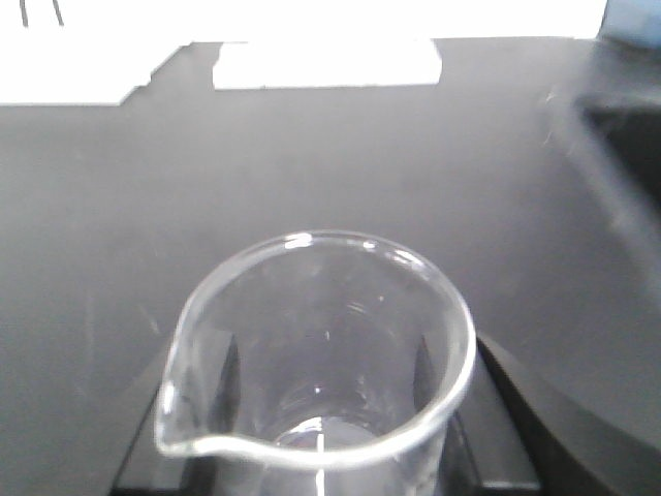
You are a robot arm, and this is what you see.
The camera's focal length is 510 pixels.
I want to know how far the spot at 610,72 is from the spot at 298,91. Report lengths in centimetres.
I get 34.7 centimetres.
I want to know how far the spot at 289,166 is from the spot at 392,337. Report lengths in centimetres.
I get 29.8 centimetres.
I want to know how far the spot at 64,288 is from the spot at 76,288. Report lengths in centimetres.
I get 0.7 centimetres.
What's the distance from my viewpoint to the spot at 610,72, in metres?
Estimated at 0.575 metres.
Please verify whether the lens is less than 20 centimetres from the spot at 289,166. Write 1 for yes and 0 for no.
0
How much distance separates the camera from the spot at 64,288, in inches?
11.4 inches or so.
